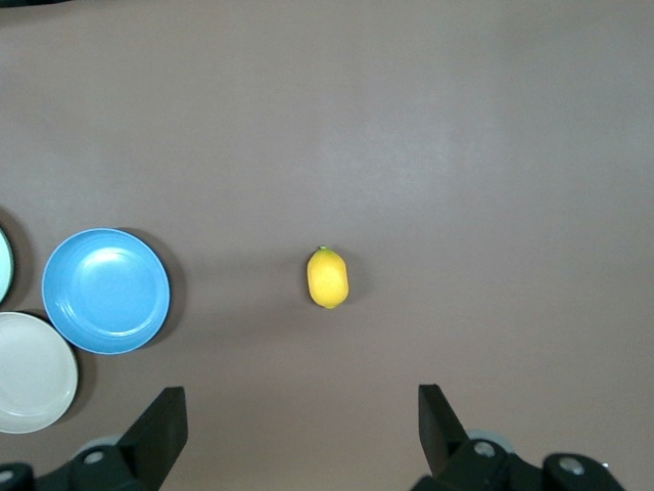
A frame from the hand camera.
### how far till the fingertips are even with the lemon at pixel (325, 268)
To be level with the lemon at pixel (325, 268), the gripper must still advance 403 millimeters.

